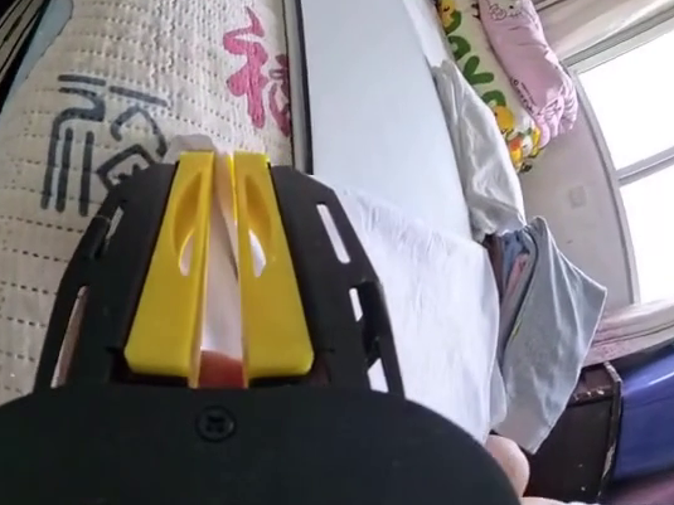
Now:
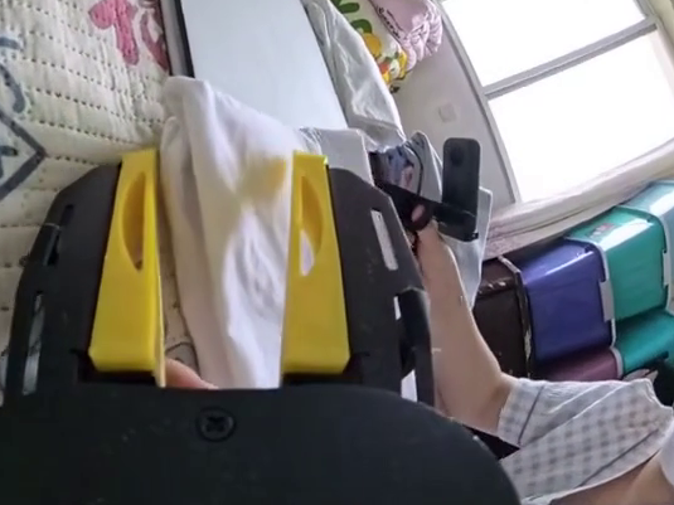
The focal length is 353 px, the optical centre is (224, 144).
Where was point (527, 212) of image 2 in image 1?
[644, 314]
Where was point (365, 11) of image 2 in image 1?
[500, 83]
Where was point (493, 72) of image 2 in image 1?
[627, 154]
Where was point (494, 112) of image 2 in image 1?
[624, 199]
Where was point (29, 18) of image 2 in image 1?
[177, 83]
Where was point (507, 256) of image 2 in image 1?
[613, 362]
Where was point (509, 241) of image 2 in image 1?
[619, 345]
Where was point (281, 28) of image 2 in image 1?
[405, 100]
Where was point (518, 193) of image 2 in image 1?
[637, 292]
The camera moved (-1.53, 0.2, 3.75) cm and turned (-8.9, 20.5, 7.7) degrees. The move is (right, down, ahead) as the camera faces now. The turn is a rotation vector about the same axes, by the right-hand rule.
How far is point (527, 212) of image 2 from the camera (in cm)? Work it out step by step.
In image 1: (644, 314)
Lens distortion: too large to triangulate
Depth ≈ 158.1 cm
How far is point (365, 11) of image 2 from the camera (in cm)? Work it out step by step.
In image 1: (500, 83)
Lens distortion: too large to triangulate
Depth ≈ 172.8 cm
